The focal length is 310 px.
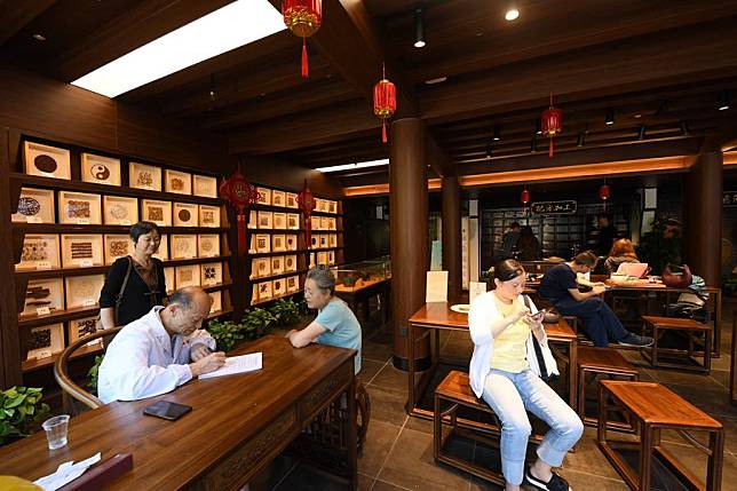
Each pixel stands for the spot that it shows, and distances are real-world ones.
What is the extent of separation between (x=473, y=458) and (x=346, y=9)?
119 inches

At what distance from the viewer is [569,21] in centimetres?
238

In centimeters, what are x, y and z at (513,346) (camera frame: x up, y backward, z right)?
(-64, -194, 92)

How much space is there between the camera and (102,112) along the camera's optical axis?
3.13 meters

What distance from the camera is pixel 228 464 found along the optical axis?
3.24 ft

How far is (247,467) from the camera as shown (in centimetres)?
107

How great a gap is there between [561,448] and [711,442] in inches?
28.1

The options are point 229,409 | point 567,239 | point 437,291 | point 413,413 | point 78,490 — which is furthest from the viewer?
point 567,239

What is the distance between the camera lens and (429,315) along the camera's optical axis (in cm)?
270

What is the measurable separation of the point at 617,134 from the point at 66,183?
24.5 feet

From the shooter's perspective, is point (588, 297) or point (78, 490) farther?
point (588, 297)

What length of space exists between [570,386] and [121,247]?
14.5 ft

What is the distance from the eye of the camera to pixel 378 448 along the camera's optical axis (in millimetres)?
2213

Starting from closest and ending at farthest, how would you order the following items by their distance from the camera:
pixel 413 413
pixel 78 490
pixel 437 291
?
pixel 78 490, pixel 413 413, pixel 437 291

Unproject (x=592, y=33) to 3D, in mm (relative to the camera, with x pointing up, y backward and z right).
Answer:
(1663, -2396, 1757)

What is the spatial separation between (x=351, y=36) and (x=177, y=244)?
335 cm

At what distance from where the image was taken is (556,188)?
797 cm

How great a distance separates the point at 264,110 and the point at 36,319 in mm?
2988

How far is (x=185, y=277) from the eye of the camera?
4.10m

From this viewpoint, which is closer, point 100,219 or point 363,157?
point 100,219

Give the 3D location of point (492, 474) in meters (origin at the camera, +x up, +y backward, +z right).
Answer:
(-1.39, -1.86, 0.76)

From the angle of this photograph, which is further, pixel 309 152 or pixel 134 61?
pixel 309 152

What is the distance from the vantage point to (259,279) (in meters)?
5.20
